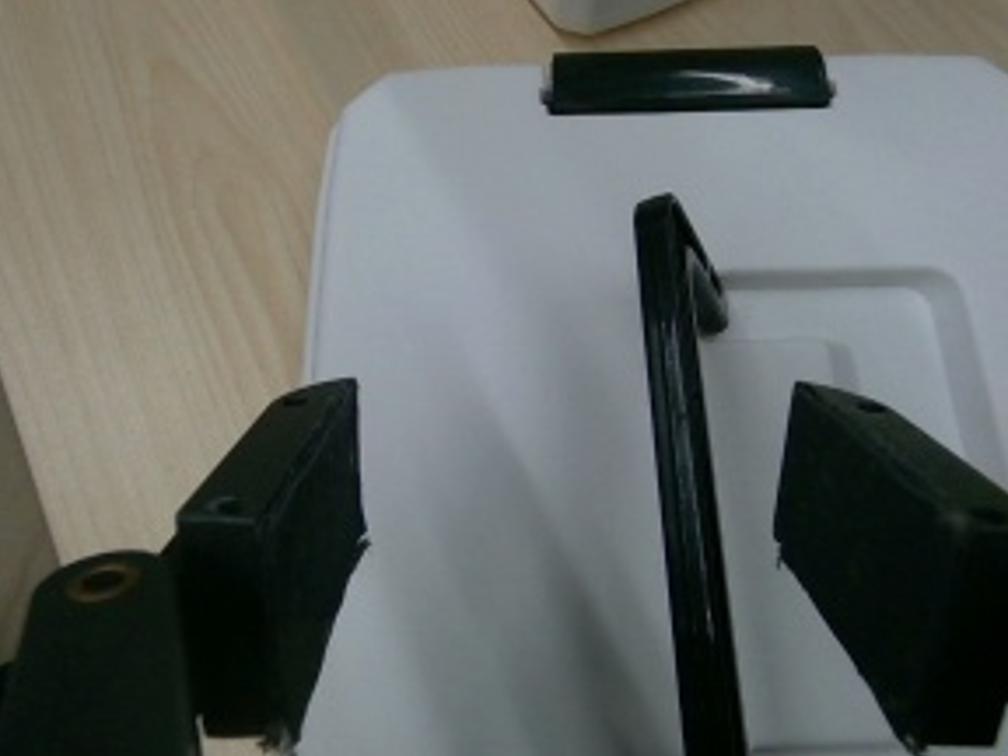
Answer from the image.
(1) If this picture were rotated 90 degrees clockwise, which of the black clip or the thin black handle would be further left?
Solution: the thin black handle
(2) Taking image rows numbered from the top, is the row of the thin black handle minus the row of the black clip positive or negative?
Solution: positive
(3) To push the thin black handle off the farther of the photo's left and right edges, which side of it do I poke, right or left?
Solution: right
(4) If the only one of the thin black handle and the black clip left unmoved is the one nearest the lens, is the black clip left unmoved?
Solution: no
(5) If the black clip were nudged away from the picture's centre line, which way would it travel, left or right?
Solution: right
